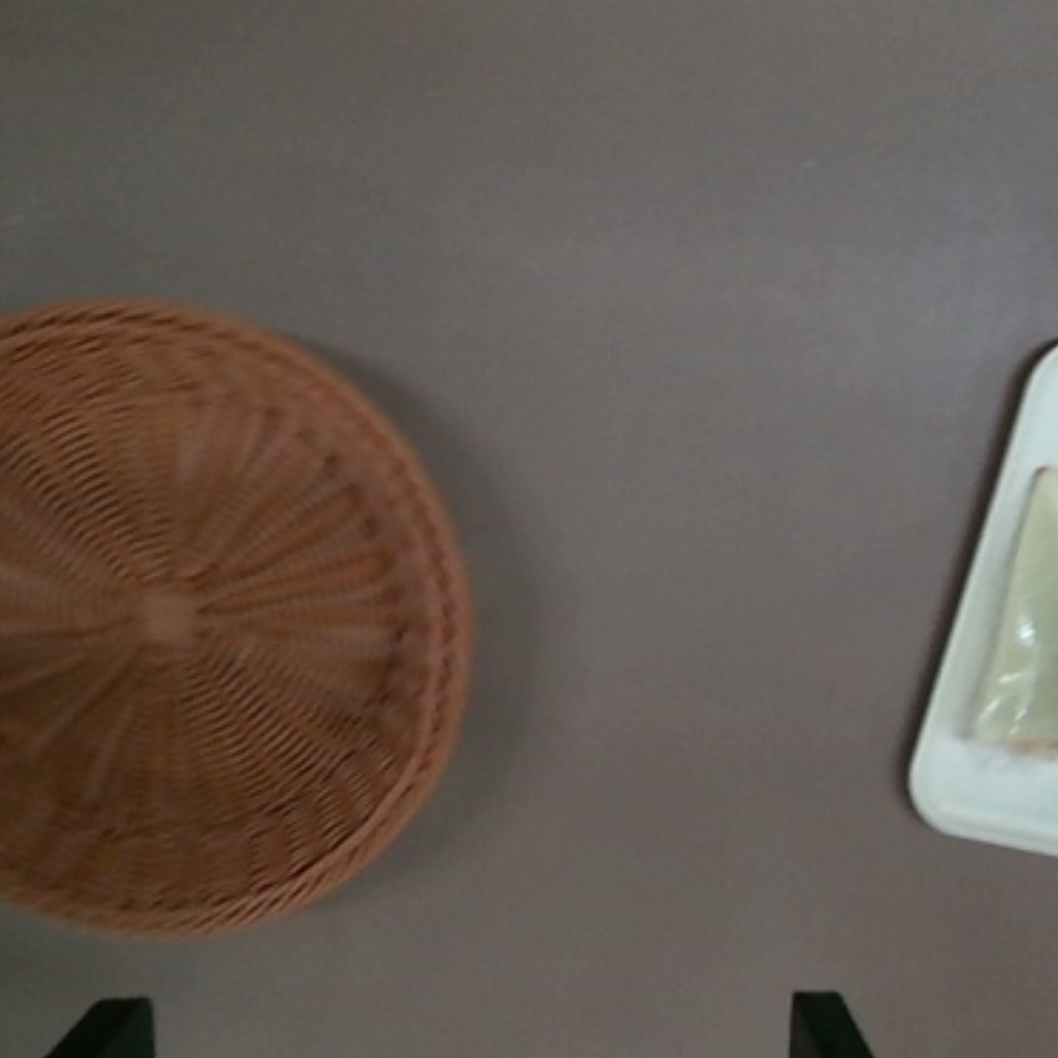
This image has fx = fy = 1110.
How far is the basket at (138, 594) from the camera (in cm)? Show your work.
Physical size ≈ 28.7 cm
Edges: (135, 303), (135, 933)
Size in the image = 933 − 303 = 630 px
Distance = focal length × physical size ÷ size in the image = 1110 × 28.7 ÷ 630 = 50.6 cm
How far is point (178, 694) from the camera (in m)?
0.538
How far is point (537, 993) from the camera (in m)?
0.594
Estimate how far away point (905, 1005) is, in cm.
60.7
